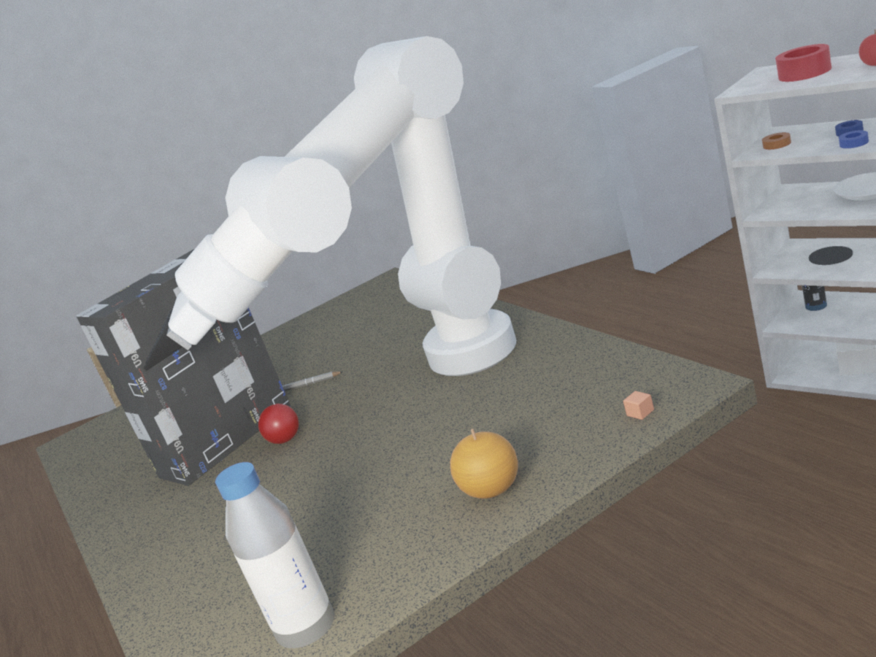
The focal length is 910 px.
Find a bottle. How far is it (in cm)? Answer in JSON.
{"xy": [274, 559], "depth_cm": 68.9}
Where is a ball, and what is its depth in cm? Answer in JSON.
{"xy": [278, 423], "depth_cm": 101.7}
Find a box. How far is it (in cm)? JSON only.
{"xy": [187, 386], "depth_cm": 101.3}
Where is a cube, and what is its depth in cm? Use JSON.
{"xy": [638, 405], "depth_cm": 85.7}
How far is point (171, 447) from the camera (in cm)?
100.1
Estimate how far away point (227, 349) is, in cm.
105.1
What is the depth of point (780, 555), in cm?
182.6
